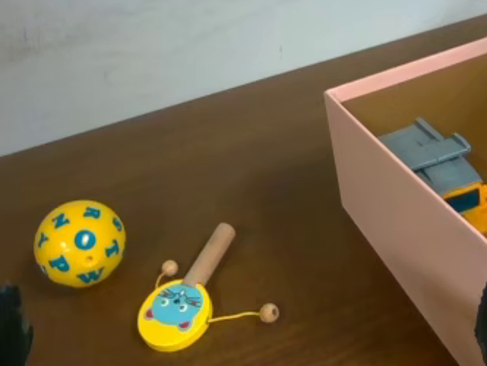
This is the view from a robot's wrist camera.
Input: Rotate this picture by 180°. Which side is the one-eyed yellow ball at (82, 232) on relative to the wooden handle, left or right?
Output: Right
Input: If you extend the line from the wooden handle through the one-eyed yellow ball beyond the one-eyed yellow ball, does it keep heading right or left horizontally?
Output: Left
